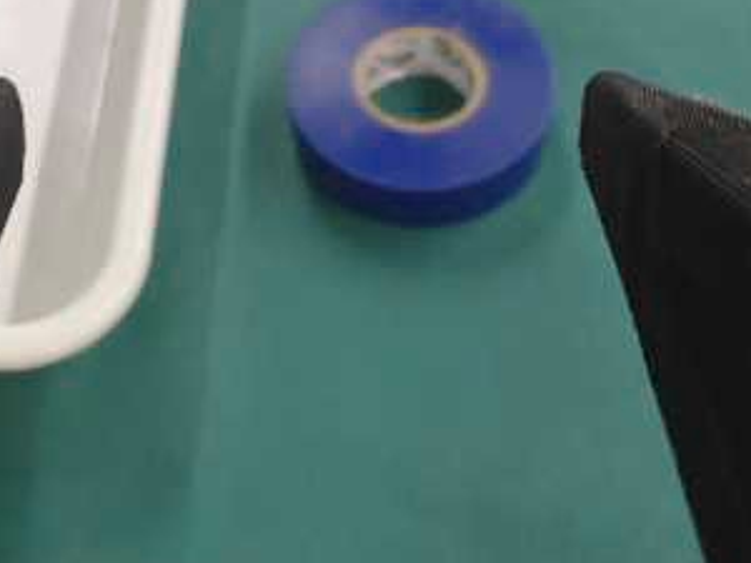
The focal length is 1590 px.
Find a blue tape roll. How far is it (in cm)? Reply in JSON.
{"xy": [404, 168], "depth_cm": 42.7}
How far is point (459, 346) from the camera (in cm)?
41.3
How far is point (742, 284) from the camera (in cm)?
12.2
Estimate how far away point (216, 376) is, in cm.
41.0
